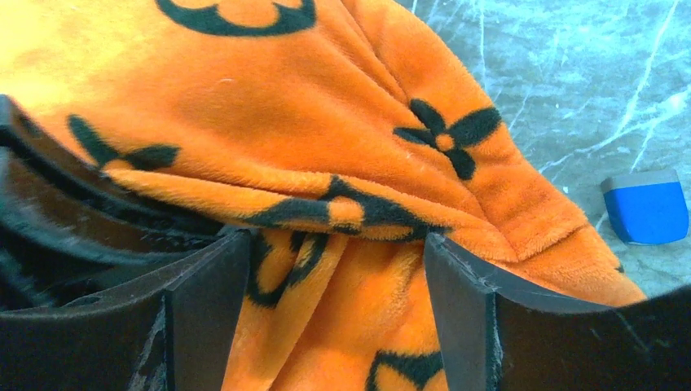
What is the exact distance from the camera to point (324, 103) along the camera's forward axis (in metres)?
0.14

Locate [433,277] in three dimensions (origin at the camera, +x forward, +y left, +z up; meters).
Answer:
(0.130, -0.030, -0.031)

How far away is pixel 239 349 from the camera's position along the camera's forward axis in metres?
0.15

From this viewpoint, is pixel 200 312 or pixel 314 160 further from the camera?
pixel 314 160

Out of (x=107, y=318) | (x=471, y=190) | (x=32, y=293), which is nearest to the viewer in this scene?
(x=107, y=318)

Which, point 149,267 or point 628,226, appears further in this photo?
point 628,226

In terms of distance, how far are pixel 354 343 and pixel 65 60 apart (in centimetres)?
16.9

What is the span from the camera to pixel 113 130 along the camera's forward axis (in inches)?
5.29

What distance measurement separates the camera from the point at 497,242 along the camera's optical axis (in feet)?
0.50

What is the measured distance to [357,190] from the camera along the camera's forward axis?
0.455 feet

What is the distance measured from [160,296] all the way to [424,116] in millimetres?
133

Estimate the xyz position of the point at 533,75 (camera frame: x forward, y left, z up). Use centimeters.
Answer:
(31.9, -16.5, 10.8)

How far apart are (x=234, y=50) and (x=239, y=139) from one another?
0.04m

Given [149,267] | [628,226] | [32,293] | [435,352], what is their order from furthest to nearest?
[628,226] → [435,352] → [149,267] → [32,293]

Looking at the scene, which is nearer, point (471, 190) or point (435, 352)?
point (435, 352)

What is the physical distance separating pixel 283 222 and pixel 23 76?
128mm

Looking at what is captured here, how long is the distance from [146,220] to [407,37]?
0.14 m

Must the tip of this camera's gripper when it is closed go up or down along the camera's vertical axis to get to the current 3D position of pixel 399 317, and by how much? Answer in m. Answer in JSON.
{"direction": "down", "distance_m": 0.032}

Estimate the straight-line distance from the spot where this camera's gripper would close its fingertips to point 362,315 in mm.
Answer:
34

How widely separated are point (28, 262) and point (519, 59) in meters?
0.36

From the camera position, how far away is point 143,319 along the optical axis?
0.235 feet

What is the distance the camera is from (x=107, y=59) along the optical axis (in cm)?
14.1

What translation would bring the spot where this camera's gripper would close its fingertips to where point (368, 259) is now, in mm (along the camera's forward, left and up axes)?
(3, -13, -10)

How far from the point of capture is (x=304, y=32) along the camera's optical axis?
145mm

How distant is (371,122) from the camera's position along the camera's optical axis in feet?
0.50

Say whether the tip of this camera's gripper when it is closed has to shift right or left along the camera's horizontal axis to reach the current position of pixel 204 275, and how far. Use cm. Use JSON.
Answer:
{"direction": "left", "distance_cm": 3.7}

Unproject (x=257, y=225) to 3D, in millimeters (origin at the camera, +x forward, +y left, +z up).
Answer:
(133, 36, -12)
